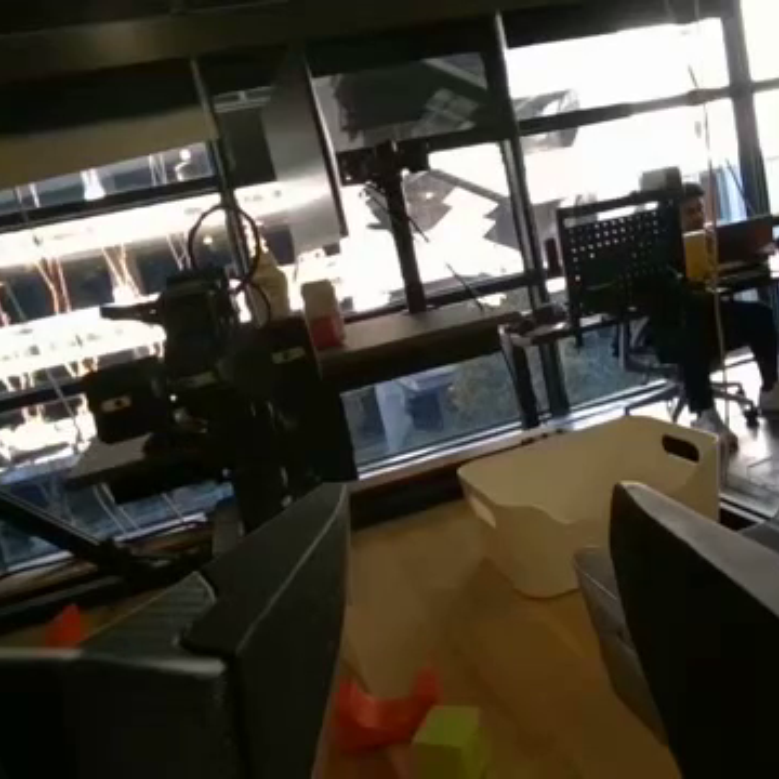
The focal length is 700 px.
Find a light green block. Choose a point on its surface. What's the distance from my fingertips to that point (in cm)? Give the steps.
Where the fingertips would meet: pixel (491, 510), depth ~ 10.9 cm
Light green block: pixel (449, 743), depth ~ 36.1 cm
Forward = object depth - fingertip depth = 36.1 - 10.9 = 25.2 cm
Right of the fingertips ~ 0.3 cm
Down from the fingertips ~ 16.4 cm
Distance = sqrt(forward**2 + right**2 + down**2) = sqrt(25.2**2 + 0.3**2 + 16.4**2) = 30.1 cm
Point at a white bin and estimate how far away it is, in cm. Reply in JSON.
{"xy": [535, 487], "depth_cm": 66.5}
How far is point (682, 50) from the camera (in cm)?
379.3
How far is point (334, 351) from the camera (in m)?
1.229
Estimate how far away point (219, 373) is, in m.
0.524
